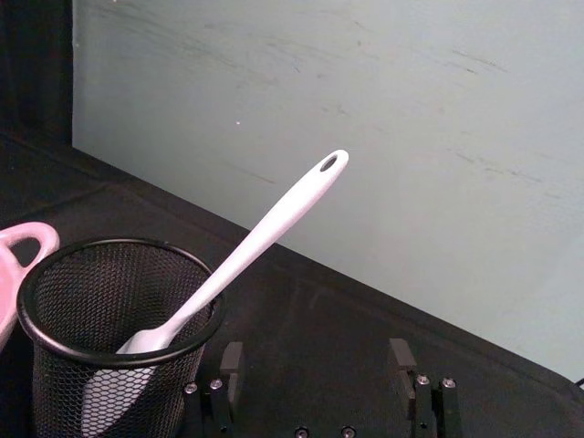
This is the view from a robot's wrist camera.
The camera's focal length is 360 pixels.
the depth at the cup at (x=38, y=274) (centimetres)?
16.7

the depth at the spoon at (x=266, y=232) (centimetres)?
17.5

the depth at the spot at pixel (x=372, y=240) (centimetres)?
73.3

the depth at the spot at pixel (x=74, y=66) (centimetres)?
78.6

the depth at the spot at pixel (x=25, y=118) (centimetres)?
76.1

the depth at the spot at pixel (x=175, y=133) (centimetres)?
77.5

